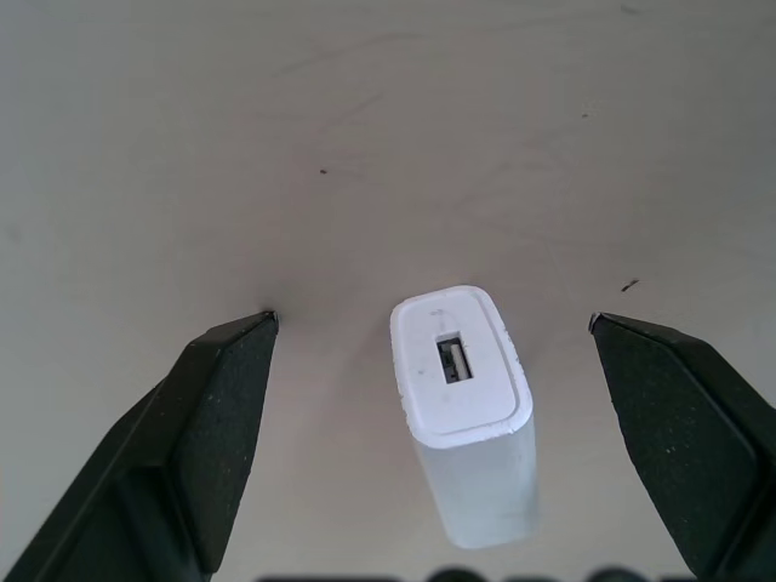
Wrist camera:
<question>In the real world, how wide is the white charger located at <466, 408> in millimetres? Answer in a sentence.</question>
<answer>From the image, the width of the white charger located at <466, 408> is estimated at 23 millimetres.</answer>
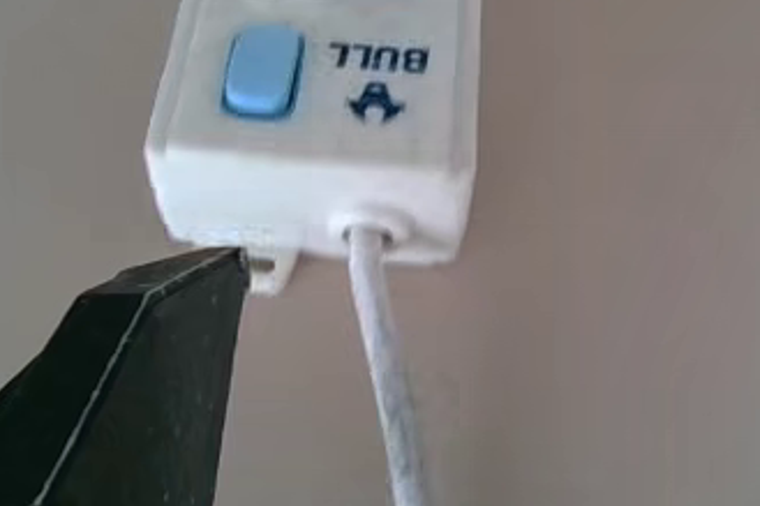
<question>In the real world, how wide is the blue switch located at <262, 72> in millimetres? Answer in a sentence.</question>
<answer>From the image, the width of the blue switch located at <262, 72> is estimated at 13 millimetres.</answer>
